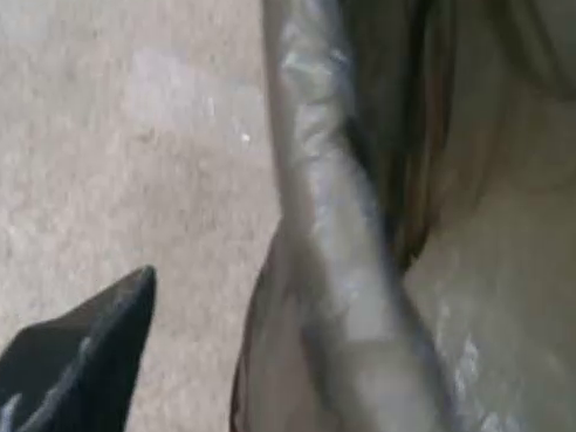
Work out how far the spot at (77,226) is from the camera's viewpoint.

0.344 m

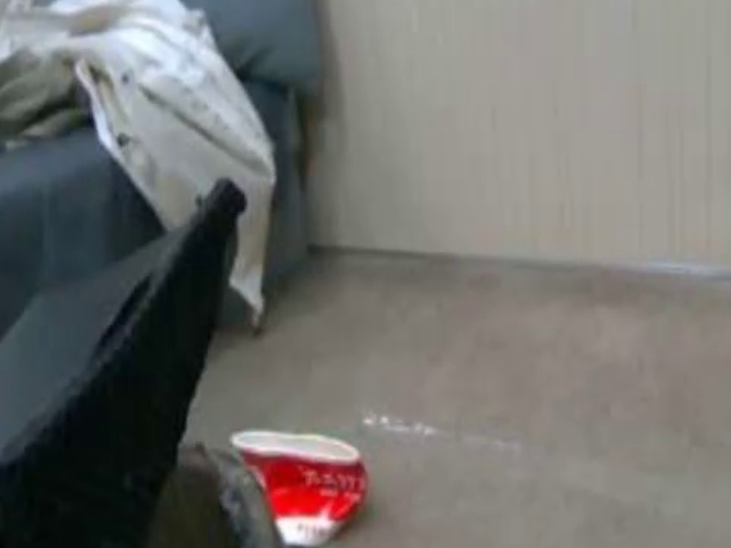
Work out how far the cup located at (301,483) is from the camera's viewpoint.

0.842 m

